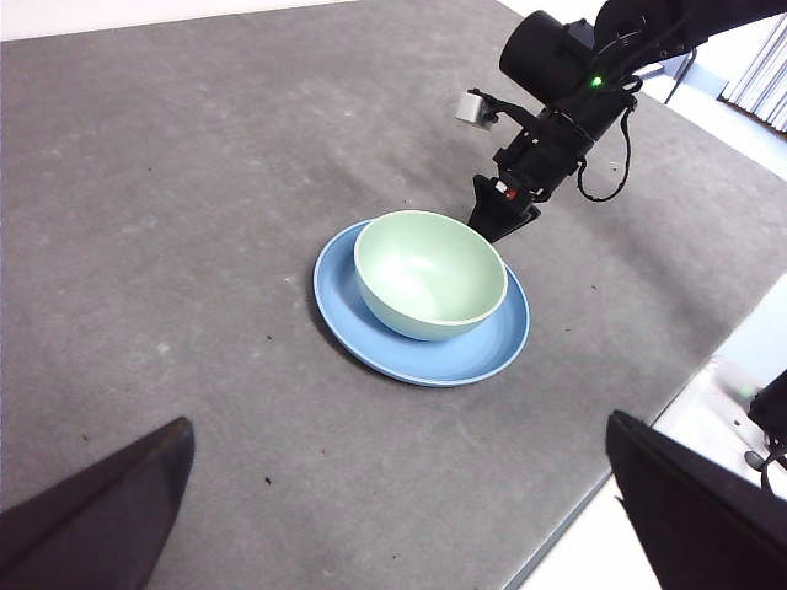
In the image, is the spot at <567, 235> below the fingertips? no
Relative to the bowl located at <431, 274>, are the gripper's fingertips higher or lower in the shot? lower
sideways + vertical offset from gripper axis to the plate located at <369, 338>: 1.2 in left and 5.1 in down
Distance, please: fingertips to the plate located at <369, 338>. 13.9 in
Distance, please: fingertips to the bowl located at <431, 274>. 16.7 in
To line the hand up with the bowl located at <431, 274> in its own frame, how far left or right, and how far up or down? 1.0 in right and 3.9 in down
